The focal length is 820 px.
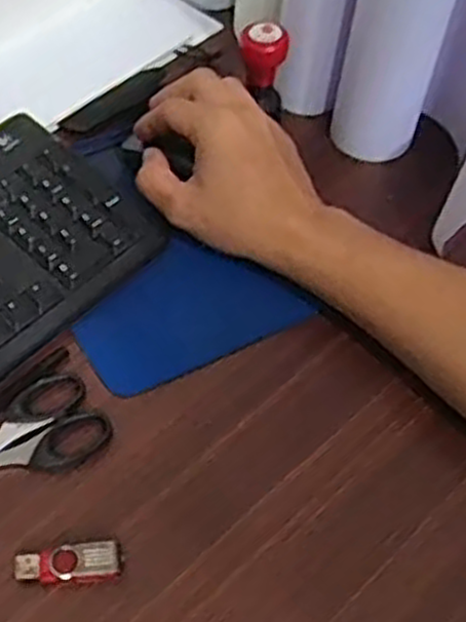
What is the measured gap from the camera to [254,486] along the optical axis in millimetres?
457

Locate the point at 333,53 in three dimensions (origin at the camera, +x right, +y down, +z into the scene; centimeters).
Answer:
(6.9, -18.0, 60.4)

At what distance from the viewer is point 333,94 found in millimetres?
625

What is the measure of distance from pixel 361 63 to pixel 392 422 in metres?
0.260

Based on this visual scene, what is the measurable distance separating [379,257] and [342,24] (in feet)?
0.612

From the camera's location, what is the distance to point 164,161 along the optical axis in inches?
21.44

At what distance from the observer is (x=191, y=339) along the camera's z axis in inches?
20.06

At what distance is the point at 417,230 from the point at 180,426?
223 millimetres

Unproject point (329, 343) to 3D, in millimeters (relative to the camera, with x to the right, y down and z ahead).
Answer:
(59, 21, 512)

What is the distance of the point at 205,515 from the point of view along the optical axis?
442 millimetres

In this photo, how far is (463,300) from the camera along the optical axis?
1.539 feet

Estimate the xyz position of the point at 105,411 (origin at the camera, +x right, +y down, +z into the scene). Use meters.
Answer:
(-0.076, 0.059, 0.475)

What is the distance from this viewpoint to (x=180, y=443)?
47.3 cm

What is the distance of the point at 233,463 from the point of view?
0.467 metres

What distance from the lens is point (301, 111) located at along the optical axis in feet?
2.143

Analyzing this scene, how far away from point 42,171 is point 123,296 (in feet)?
0.351
